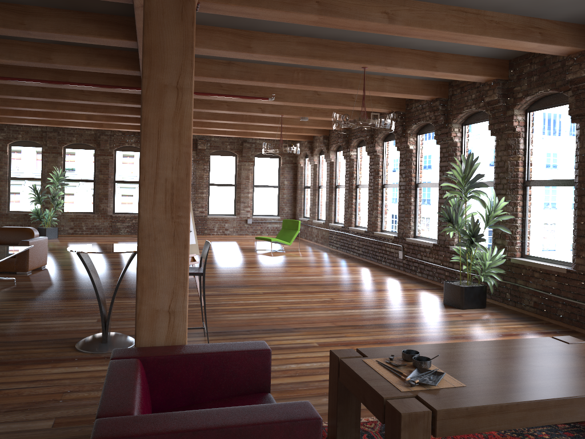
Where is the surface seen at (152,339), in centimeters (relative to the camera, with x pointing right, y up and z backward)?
(-80, -82, -289)

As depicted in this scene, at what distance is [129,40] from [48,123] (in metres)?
9.12

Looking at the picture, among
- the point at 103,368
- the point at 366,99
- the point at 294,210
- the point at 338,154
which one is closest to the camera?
the point at 103,368

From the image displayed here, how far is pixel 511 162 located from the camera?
6.95m

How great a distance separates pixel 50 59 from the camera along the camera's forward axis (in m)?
6.75

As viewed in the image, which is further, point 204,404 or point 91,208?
point 91,208

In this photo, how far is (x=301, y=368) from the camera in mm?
4281

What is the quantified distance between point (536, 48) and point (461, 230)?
7.97 ft

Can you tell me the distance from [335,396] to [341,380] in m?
0.16

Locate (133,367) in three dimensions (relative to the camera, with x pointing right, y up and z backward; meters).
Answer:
(-0.78, -0.84, -2.50)

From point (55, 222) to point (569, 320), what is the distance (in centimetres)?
1404

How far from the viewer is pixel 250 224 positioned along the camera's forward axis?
16884 millimetres

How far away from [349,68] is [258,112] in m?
4.18

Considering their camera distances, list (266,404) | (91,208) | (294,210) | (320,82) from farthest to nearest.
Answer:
(294,210) → (91,208) → (320,82) → (266,404)

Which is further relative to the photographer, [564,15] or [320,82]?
[320,82]

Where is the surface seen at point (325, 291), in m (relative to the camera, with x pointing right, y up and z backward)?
(0.51, -1.45, -7.69)

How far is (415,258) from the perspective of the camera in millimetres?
9327

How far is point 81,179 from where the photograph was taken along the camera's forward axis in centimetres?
1563

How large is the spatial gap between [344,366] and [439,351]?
0.64 metres

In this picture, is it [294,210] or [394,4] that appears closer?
[394,4]

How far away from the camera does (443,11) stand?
5.01m

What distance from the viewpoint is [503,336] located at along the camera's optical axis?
17.9ft

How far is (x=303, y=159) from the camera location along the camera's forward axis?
661 inches
